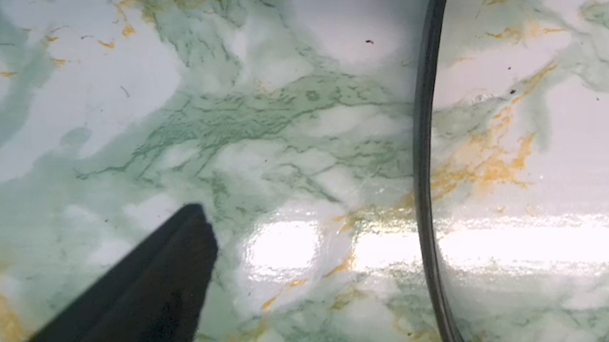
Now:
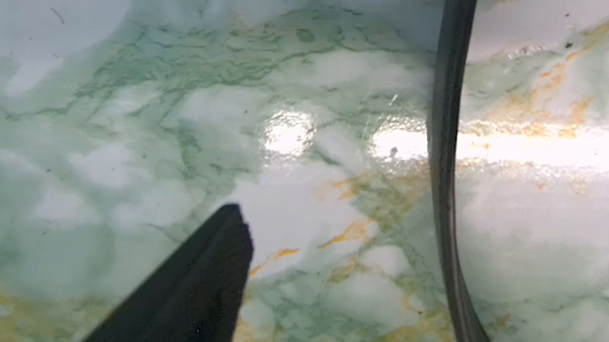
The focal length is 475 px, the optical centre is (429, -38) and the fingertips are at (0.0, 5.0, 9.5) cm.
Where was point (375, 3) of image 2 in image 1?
[364, 68]
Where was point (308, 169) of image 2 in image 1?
[315, 207]
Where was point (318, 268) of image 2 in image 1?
[323, 296]
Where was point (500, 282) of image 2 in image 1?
[475, 300]
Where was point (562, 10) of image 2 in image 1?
[505, 65]
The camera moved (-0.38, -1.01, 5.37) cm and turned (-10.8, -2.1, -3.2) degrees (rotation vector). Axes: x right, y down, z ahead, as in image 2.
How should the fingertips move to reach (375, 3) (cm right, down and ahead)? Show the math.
Same point in image 1: (364, 68)
Lens distortion: small, but non-square pixels can throw off triangulation
Estimated depth: about 14.6 cm
Right of the camera = (x - centre x) * depth / focal length = (375 - 429) * 14.6 / 475 = -1.7 cm
Down from the camera = (y - centre y) * depth / focal length = (3 - (-38)) * 14.6 / 475 = 1.3 cm
From the fingertips = (right, down, depth) - fingertips = (-1.7, 1.3, 14.6) - (0.0, 5.0, 9.5) = (-1.7, -3.7, 5.1) cm
Between the fingers? no
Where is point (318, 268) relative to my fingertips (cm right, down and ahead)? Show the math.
Same point in image 1: (323, 296)
Lens distortion: small
Without the rotation = (323, 296) rotated by (10.8, 2.1, 3.2) degrees = (337, 170)
Parallax in y = 170 - 268 = -98 px
Pixels from centre = 170 - (-38) = 208 px
Depth = (focal length * move down - pixels from centre * move ahead) / parallax = (475 * (-1.01) - 208 * 5.37) / (-98) = (-479.75 - 1116.96) / (-98) = -1596.71 / (-98) = 16.3 cm
Right of the camera: about -3.8 cm
Down from the camera: about 9.9 cm
From the fingertips = (right, down, depth) - fingertips = (-3.8, 9.9, 16.3) - (0.0, 5.0, 9.5) = (-3.8, 4.9, 6.8) cm
Between the fingers? no
